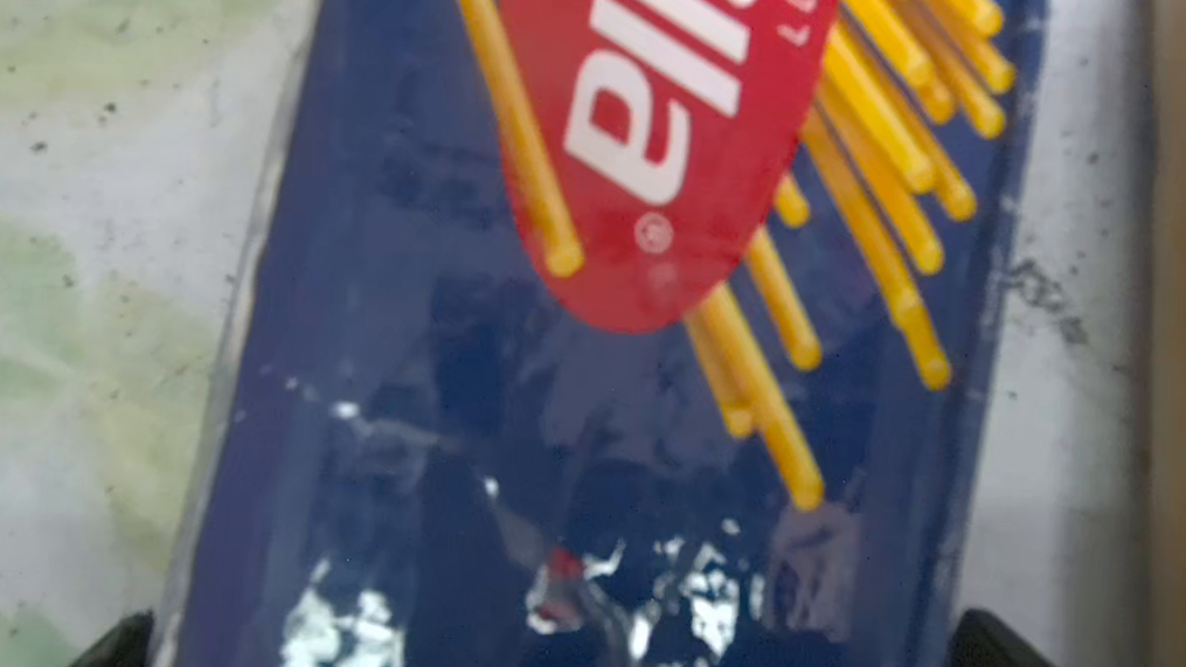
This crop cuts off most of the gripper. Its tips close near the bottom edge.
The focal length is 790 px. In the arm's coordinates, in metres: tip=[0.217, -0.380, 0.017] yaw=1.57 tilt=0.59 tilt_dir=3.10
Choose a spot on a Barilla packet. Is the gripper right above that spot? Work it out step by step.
Barilla packet: pixel (555, 618)
Spot straight below the gripper: (568, 665)
Gap right in the image ~ -0.002 m
Gap up in the image ~ 0.013 m
Image right, in the arm's axes = (cos(yaw), sin(yaw)) = (cos(1.57), sin(1.57)) = (0.001, 1.000)
Image up, in the arm's axes = (-sin(yaw), cos(yaw)) = (-1.000, 0.001)
Move = gap right * image right + gap up * image up = -0.002 * (0.001, 1.000) + 0.013 * (-1.000, 0.001) = (-0.013, -0.002) m
Target = tip + move = (0.217, -0.380) + (-0.013, -0.002) = (0.204, -0.382) m
Distance to move = sqrt((-0.013)**2 + (-0.002)**2) = 0.013 m
Lined up (within 0.02 m)? 0.013 < 0.02, so yes
